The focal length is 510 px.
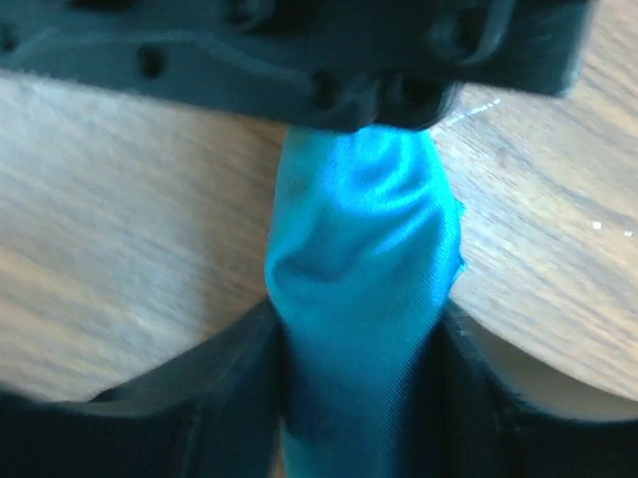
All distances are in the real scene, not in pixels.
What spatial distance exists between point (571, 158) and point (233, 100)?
0.442 ft

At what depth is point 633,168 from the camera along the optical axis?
0.513 ft

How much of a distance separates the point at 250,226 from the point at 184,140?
3.0 cm

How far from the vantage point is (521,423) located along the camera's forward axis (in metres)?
0.061

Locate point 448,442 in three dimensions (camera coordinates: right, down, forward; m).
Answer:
(0.029, 0.046, 0.113)

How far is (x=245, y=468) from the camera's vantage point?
0.320 ft

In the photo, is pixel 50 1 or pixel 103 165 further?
pixel 103 165

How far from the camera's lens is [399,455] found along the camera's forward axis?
121 millimetres

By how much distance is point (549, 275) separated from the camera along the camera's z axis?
15.9cm

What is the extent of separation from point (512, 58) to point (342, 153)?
77 millimetres

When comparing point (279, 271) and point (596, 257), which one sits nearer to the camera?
point (279, 271)

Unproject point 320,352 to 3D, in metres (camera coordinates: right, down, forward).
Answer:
(0.001, 0.028, 0.124)

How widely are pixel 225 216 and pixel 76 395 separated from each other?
0.226ft

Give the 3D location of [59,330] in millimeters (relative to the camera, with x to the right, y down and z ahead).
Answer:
(-74, 27, 151)

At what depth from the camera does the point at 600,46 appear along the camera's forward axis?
0.150 m

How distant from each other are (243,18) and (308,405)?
103 mm

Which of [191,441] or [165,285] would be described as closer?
[191,441]

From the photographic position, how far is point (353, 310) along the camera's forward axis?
4.77 inches

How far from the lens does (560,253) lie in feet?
0.520

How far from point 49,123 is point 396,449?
12.5 centimetres

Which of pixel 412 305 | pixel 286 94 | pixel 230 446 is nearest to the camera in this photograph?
pixel 286 94

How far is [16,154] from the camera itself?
143 mm

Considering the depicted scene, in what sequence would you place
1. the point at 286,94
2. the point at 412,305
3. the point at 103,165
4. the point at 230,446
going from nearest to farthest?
1. the point at 286,94
2. the point at 230,446
3. the point at 412,305
4. the point at 103,165
